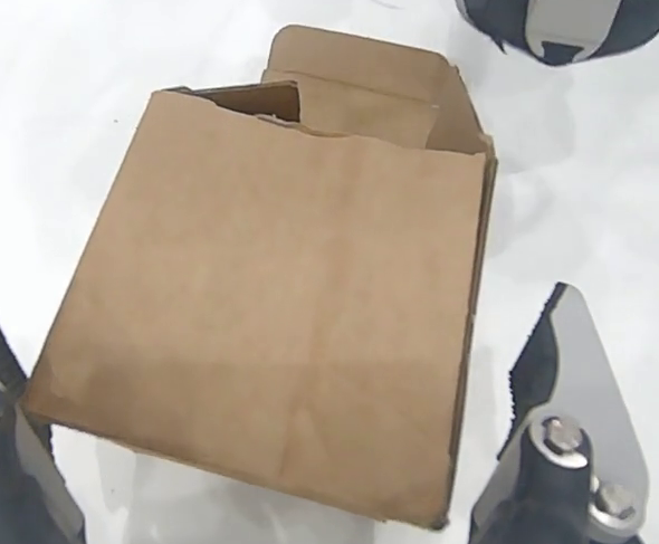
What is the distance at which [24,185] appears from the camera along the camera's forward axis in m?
0.204

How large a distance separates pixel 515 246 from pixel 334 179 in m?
0.114

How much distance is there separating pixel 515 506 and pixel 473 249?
50 mm

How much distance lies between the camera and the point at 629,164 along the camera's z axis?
223mm

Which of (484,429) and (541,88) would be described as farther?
(541,88)

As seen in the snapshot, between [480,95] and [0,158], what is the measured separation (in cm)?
20.5

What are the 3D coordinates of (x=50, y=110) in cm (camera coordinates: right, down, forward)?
(-12.1, -7.1, 22.0)

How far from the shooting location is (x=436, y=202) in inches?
4.40

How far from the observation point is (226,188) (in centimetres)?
11.2

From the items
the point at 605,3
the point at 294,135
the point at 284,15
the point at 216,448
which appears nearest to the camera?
the point at 216,448

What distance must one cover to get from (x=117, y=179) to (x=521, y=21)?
120 mm

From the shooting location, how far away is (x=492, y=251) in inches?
7.97

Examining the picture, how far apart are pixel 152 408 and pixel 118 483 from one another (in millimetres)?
86

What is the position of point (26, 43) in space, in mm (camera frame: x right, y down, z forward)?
(-143, -109, 235)

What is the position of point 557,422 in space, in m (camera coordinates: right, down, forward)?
(0.036, 0.024, 0.087)

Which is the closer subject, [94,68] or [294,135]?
[294,135]

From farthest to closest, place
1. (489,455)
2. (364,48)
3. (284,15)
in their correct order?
(284,15) > (364,48) > (489,455)

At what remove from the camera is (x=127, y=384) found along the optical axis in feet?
0.308

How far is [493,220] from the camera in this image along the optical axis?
0.682ft

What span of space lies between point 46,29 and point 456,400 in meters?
0.252

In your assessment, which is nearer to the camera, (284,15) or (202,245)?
(202,245)

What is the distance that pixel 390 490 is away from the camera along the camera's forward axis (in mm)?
95

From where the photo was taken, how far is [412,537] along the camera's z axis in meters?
0.160
